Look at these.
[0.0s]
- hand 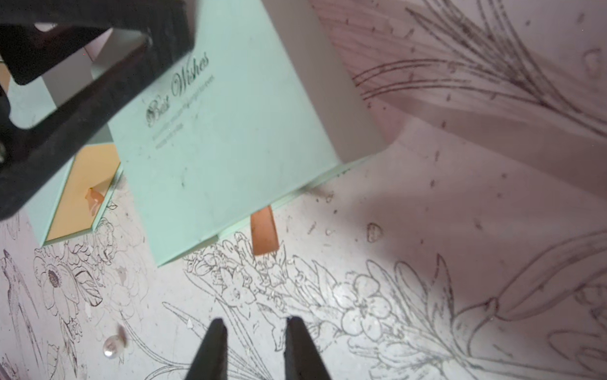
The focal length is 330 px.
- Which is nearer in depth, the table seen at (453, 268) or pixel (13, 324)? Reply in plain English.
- It's the table seen at (453, 268).
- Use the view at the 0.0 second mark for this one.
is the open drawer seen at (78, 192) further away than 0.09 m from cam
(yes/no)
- yes
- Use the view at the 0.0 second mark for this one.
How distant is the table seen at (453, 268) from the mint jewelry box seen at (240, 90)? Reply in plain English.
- 0.081 m
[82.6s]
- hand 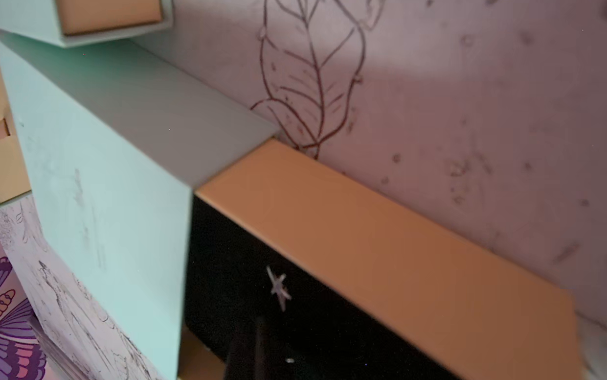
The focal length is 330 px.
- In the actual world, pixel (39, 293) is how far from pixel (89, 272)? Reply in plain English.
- Roughly 0.397 m in a straight line.
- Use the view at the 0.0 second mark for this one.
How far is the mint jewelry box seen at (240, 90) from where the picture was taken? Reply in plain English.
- Close to 0.094 m.
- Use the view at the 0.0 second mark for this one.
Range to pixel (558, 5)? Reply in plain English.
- It's about 0.085 m away.
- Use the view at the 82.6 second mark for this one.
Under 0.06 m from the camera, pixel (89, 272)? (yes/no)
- no
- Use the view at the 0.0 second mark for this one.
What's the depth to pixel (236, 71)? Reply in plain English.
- I'd estimate 0.093 m.
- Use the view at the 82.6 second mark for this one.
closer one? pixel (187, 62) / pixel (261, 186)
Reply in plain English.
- Looks like pixel (261, 186).
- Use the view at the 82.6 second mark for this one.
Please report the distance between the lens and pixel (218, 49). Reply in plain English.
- It's roughly 0.092 m from the lens.
